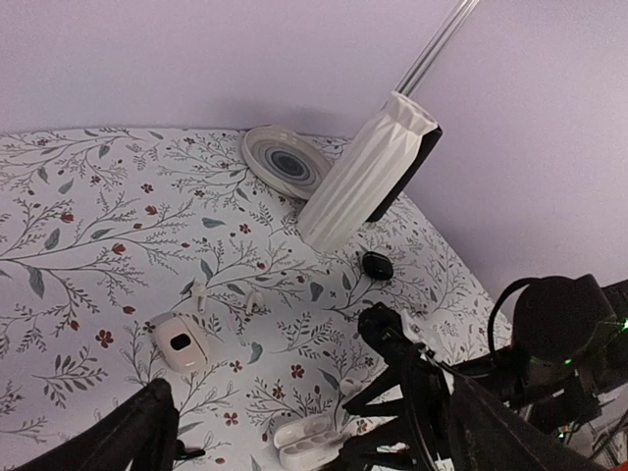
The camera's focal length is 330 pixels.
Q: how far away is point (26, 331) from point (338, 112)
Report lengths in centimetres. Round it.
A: About 72 cm.
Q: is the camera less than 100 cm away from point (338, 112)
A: Yes.
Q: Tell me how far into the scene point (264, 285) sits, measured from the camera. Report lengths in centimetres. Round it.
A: About 39 cm.
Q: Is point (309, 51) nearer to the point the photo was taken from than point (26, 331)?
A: No.
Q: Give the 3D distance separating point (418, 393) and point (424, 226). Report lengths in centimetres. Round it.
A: About 56 cm.
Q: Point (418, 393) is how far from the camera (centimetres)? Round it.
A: About 22 cm.
